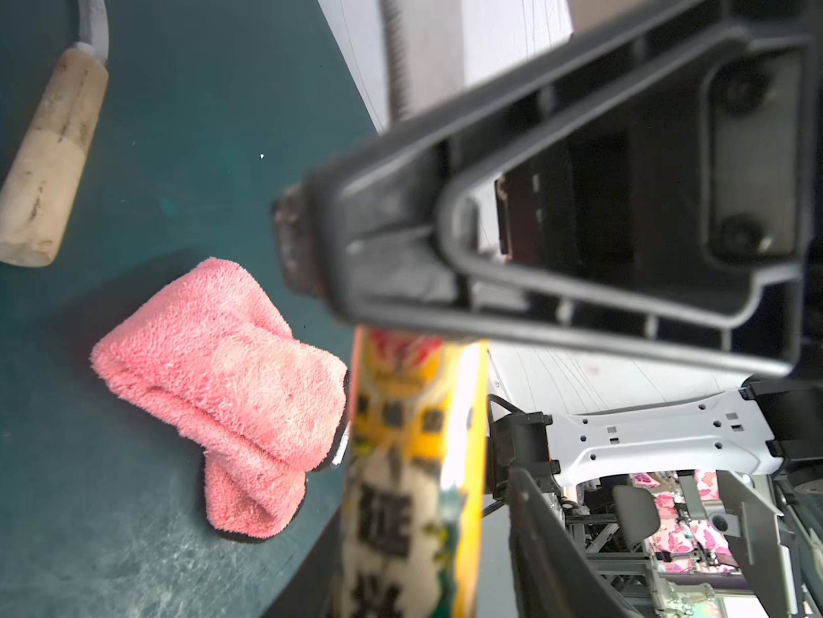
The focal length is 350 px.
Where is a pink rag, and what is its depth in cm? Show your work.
Position in the image: (205, 359)
Edges: (158, 292), (305, 478)
Span in the image = √((305 - 158)² + (478 - 292)²) = 237 px
Physical span ≈ 13.0 cm
Distance = focal length × physical span / span in the image = 350 × 13.0 / 237 = 19.2 cm
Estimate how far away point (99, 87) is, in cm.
20.1
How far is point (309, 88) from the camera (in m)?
0.41
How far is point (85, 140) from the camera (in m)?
0.19
